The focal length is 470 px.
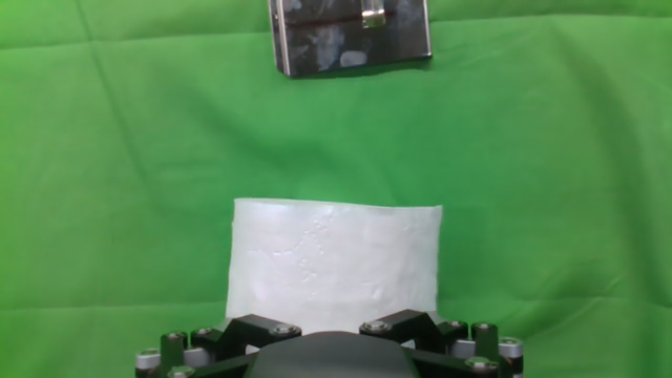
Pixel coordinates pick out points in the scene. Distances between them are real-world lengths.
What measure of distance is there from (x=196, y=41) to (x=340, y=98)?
0.105 metres

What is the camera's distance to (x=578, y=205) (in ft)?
0.984

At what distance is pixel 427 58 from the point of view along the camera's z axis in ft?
1.008

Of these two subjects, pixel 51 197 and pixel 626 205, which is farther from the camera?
pixel 51 197

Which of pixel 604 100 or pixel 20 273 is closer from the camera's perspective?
pixel 604 100

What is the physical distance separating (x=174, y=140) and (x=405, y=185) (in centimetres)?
15.8

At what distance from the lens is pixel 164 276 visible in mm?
322

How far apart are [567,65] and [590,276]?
133mm

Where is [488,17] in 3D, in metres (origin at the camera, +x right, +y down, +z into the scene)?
(0.096, -0.107, 0.304)

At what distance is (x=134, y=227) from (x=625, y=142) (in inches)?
12.72

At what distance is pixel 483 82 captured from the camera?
0.305 m

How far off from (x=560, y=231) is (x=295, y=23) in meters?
0.216

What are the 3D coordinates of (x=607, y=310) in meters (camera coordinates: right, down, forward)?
(0.168, 0.078, 0.298)

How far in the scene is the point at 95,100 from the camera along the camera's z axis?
32.6cm

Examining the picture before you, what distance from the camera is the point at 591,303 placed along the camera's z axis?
0.981 ft

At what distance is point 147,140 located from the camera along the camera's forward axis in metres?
0.323

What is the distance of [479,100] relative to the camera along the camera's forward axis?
305 mm

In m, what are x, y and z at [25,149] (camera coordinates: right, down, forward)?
(-0.217, -0.024, 0.330)

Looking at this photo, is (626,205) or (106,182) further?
(106,182)

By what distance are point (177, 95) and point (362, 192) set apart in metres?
0.141

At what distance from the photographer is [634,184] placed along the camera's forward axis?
297 millimetres
